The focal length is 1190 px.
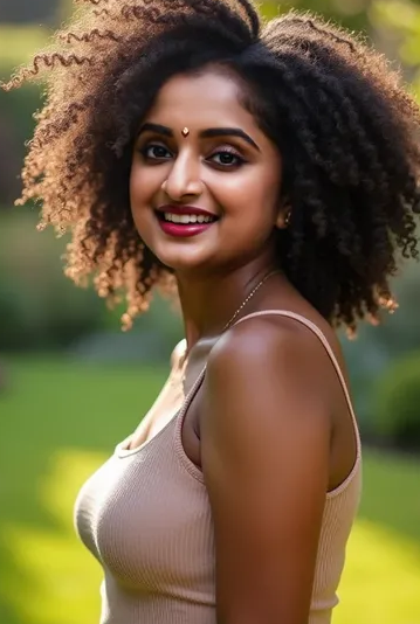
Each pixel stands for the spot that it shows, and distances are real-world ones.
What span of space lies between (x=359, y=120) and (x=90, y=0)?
24.5 inches

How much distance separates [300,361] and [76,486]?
5.75m

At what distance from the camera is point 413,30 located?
27.4 ft

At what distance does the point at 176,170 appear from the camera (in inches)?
76.6

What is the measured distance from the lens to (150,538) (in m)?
1.77

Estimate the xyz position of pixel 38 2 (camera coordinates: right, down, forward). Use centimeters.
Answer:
(-663, -1193, 4585)

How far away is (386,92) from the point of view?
2201mm

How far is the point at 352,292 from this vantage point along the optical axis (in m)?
2.30

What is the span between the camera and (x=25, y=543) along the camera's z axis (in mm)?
5981

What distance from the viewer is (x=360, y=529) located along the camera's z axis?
6351mm

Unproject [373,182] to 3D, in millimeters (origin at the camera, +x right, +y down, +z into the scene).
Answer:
(289, -228, 2100)

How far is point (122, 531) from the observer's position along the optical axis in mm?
1811

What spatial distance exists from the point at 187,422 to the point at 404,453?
23.1 feet

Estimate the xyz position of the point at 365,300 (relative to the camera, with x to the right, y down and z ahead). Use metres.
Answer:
(0.30, -0.02, 2.33)

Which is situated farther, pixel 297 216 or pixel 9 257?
pixel 9 257

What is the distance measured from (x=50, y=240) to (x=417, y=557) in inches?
404

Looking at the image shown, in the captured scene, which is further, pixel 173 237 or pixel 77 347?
pixel 77 347

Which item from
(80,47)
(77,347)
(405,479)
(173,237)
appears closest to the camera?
(173,237)

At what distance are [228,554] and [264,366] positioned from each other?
27cm

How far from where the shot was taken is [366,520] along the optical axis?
6.55 metres

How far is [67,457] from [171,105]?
6.44m

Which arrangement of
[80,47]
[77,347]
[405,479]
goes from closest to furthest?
[80,47] → [405,479] → [77,347]

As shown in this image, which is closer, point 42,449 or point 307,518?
point 307,518
